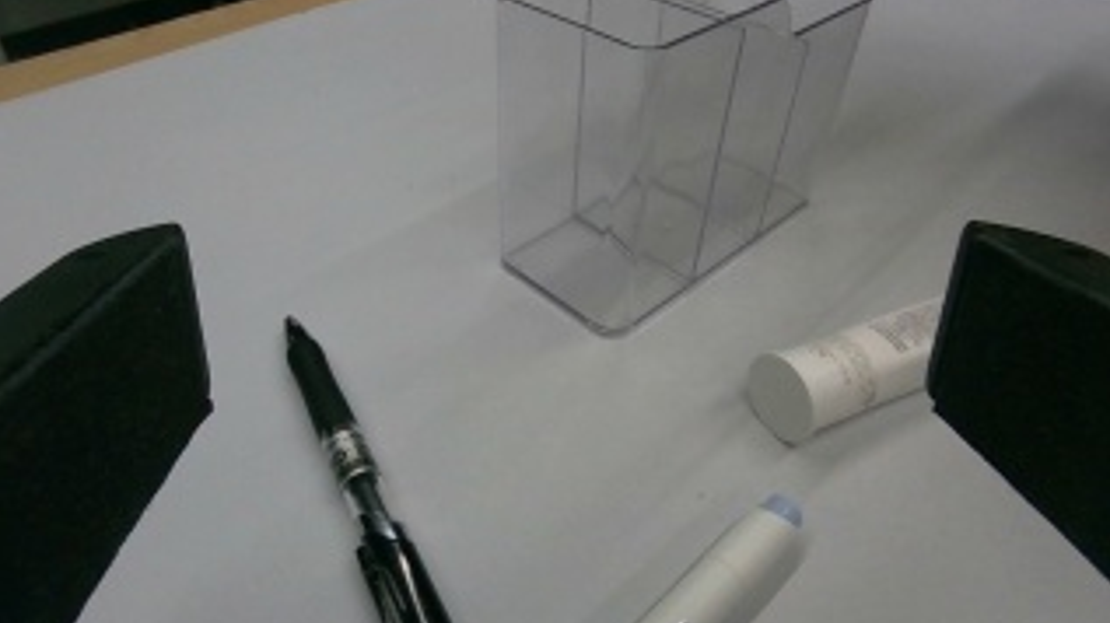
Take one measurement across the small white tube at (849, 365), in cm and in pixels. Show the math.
Actual size ≈ 2.3 cm
Opposite edges: (839, 333), (864, 409)
Size in the image = √((864 - 839)² + (409 - 333)²) = 80 px
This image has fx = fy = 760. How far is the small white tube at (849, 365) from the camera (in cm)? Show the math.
Distance from the camera = focal length · actual size / size in the image = 760 · 2.3 / 80 = 21.8 cm
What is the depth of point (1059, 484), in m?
0.074
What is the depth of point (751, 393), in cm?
22.8
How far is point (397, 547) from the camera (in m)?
0.189
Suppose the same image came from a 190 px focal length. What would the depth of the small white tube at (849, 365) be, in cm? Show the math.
Distance from the camera = focal length · actual size / size in the image = 190 · 2.3 / 80 = 5.5 cm
